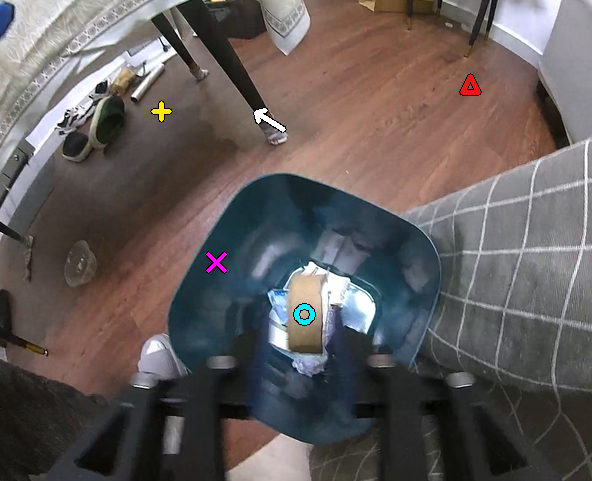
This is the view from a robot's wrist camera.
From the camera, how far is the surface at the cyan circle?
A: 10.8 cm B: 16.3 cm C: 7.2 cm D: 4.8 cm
A
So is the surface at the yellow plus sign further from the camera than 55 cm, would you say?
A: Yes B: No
A
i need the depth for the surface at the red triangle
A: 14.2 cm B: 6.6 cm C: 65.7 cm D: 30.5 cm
C
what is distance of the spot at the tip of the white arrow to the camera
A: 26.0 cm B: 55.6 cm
B
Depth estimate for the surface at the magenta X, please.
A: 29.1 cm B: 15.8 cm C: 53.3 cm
A
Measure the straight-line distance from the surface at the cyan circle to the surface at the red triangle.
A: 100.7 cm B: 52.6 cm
A
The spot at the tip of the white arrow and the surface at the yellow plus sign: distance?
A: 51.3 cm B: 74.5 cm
A
